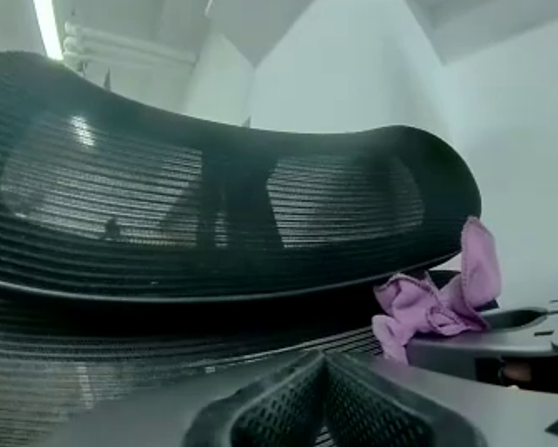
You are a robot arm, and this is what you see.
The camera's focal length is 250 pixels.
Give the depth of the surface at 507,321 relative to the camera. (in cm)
About 13.1 centimetres.

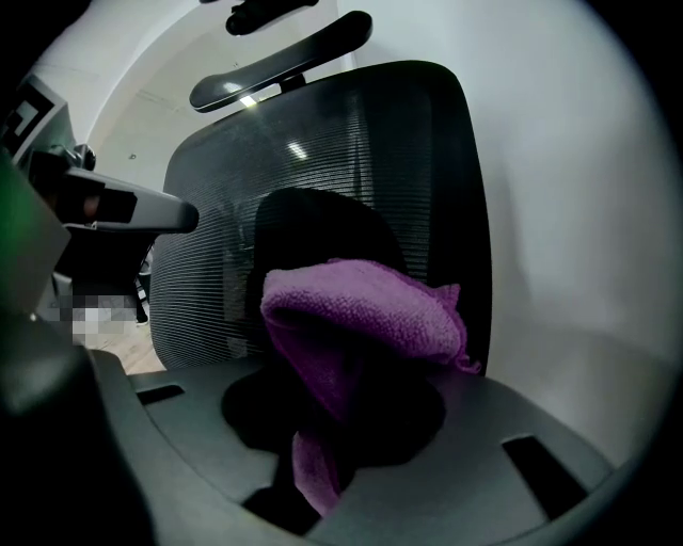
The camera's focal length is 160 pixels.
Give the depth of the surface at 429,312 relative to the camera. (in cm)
About 7.5 centimetres.

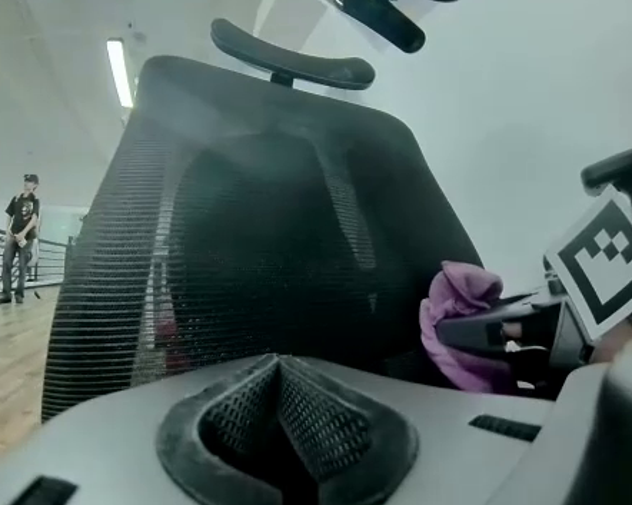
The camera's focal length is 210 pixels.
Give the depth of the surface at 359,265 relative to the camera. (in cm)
About 20.6 centimetres.

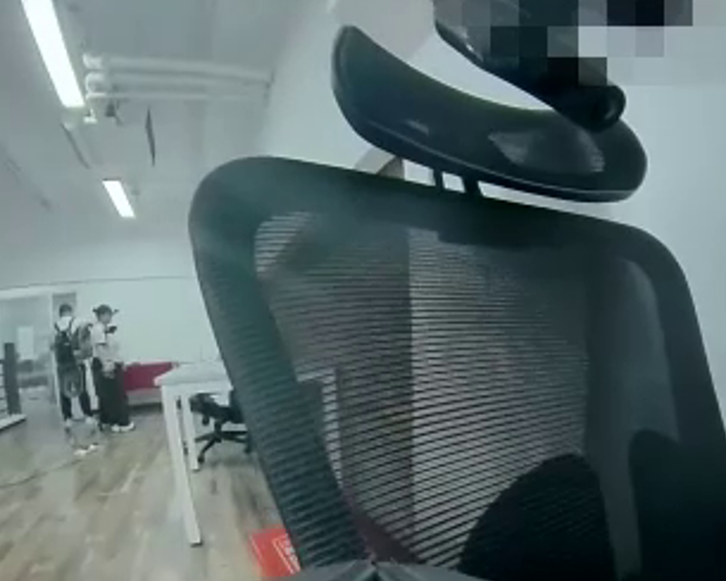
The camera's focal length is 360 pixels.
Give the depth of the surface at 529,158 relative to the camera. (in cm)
About 30.3 centimetres.

